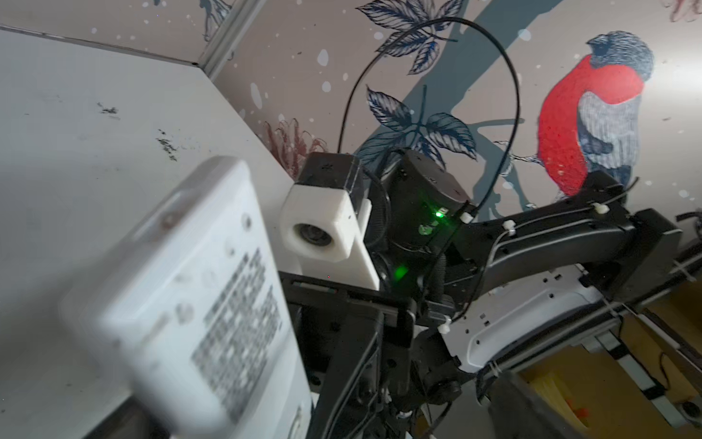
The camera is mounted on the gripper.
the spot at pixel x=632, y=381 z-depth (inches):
29
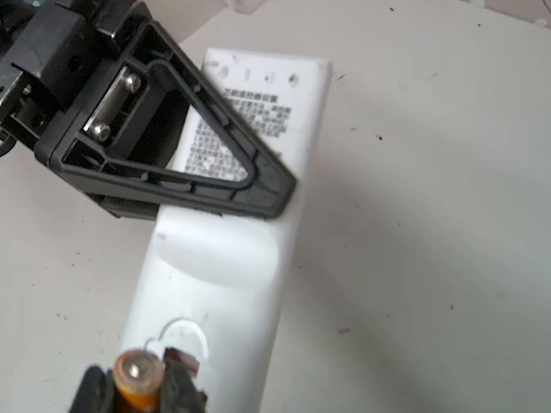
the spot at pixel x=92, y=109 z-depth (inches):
6
